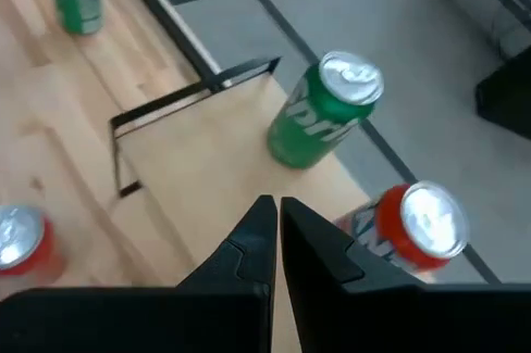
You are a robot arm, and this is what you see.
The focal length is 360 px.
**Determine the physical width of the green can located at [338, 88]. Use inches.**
2.3in

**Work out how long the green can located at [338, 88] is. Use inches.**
4.9in

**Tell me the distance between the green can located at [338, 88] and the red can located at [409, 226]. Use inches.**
4.6in

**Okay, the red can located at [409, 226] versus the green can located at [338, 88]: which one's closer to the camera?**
The red can

